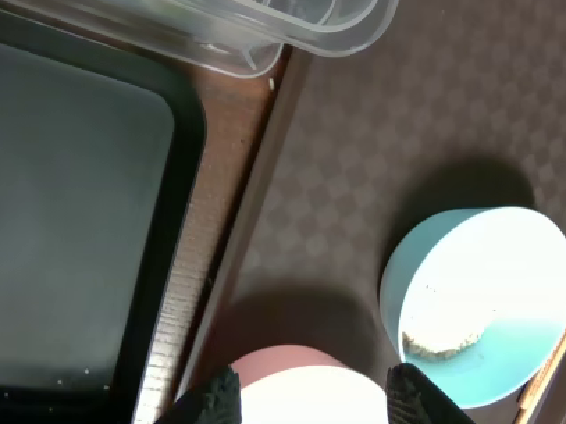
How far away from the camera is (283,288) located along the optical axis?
0.837 feet

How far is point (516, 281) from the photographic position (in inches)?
10.98

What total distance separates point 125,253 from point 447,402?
7.40 inches

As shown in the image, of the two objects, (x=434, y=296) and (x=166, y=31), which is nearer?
(x=166, y=31)

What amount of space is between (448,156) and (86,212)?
0.202 metres

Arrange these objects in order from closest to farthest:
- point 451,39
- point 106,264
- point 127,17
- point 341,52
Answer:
point 341,52, point 127,17, point 106,264, point 451,39

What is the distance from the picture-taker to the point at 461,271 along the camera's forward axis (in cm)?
27.0

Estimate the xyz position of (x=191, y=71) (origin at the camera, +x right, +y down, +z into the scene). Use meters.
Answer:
(-0.043, -0.066, 0.218)

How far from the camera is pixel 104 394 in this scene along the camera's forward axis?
0.782 feet

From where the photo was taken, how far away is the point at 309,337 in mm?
267

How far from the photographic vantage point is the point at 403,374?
0.273ft

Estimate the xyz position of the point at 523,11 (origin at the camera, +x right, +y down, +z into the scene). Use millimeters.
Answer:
(144, -120, 264)

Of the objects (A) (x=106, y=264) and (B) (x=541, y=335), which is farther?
(B) (x=541, y=335)

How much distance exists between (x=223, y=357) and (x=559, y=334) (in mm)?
203

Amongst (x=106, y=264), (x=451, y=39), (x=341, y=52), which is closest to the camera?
(x=341, y=52)

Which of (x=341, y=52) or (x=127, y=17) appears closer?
(x=341, y=52)

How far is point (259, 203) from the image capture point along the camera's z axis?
0.790 ft

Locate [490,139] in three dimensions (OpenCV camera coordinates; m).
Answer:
(0.129, -0.045, 0.275)

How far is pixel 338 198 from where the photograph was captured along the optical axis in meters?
0.254

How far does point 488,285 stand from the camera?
28.2 cm

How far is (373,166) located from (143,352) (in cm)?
16.0

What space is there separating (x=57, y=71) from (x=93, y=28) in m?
0.025

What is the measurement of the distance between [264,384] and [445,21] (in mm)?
217
